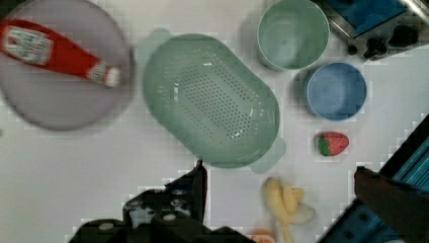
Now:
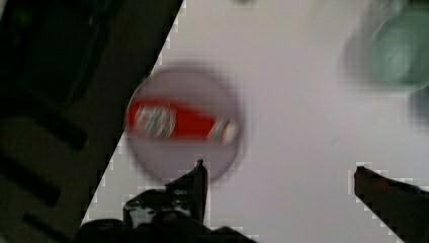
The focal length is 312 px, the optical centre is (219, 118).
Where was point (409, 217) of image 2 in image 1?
on the gripper
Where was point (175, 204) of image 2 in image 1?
on the gripper
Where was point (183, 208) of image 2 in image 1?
on the gripper
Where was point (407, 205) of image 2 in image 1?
on the gripper
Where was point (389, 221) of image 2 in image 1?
on the gripper
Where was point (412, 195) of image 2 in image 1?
on the gripper
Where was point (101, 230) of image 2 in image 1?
on the gripper
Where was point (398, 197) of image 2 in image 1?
on the gripper
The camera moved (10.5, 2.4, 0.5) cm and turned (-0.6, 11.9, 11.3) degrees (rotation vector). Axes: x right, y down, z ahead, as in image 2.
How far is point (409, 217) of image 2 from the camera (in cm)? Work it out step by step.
In image 1: it moves with the camera, so can't triangulate
Depth ≈ 12.6 cm
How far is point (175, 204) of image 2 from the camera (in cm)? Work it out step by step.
In image 1: it moves with the camera, so can't triangulate
Depth ≈ 11.2 cm
